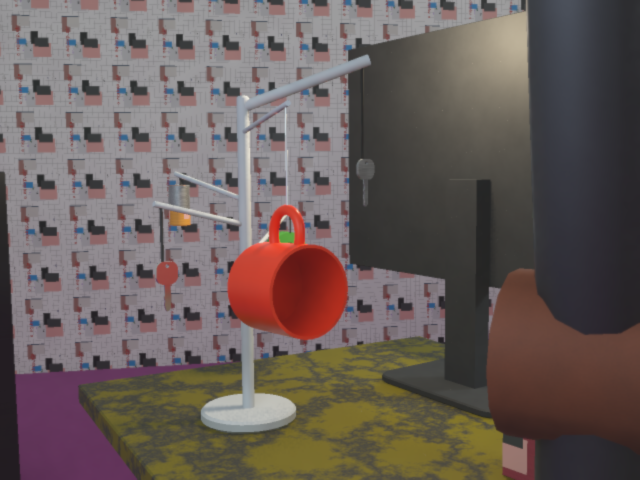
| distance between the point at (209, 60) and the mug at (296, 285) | 332.7 cm |
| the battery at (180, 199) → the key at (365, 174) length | 23.2 cm |
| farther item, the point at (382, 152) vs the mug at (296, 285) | The point at (382, 152) |
